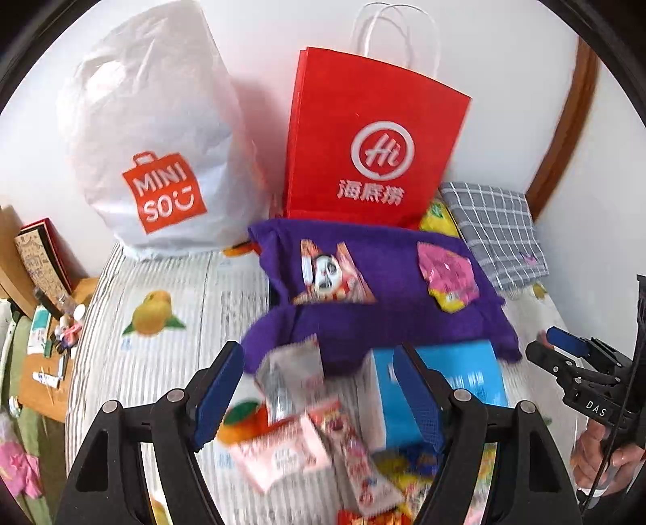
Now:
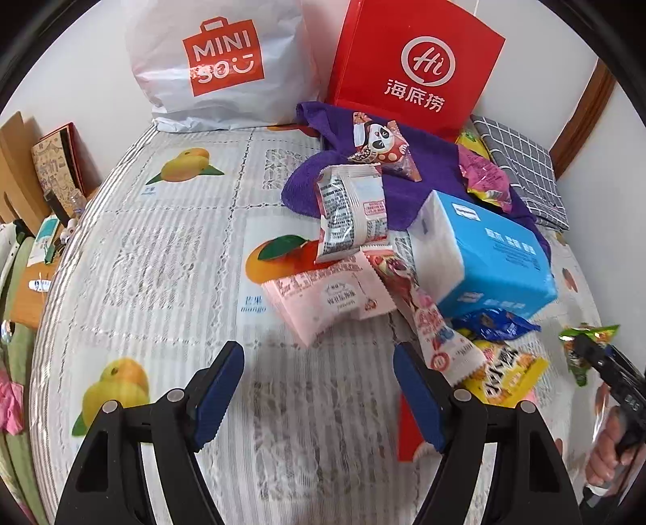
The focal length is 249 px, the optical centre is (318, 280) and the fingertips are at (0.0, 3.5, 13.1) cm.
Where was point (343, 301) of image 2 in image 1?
[287, 463]
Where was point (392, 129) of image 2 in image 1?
[340, 258]
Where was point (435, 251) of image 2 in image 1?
[369, 409]
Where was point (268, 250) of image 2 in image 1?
[231, 416]
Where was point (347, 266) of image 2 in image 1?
[291, 431]
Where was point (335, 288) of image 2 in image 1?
[281, 453]
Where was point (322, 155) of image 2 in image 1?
[269, 316]
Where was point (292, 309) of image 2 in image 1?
[251, 468]
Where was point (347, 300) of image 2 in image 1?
[290, 462]
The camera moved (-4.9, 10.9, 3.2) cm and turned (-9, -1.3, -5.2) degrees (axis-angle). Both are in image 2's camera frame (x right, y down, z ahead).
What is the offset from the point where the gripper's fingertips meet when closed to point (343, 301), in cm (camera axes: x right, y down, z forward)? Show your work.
Match in image 1: (287, 463)
Lens distortion: too large to triangulate
Depth: about 15.3 cm
Right of the camera = (x - centre x) * depth / focal length = (343 - 318) * 15.3 / 249 = 1.5 cm
Down from the camera = (y - centre y) * depth / focal length = (301 - 280) * 15.3 / 249 = 1.3 cm
Offset = (right, down, depth) - fingertips = (1.5, 1.3, 15.3) - (0.0, 3.5, 13.1) = (1.5, -2.2, 2.2) cm
Would the fingertips close on that exact spot? no
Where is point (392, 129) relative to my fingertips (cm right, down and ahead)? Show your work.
Match in image 1: (340, 258)
Lens distortion: too large to triangulate
Depth: about 24.1 cm
Right of the camera: about 8.6 cm
Down from the camera: about -17.6 cm
Offset = (right, down, depth) - fingertips = (8.6, -17.6, 24.1) - (0.0, 3.5, 13.1) = (8.6, -21.1, 11.0) cm
Would the fingertips close on that exact spot? no
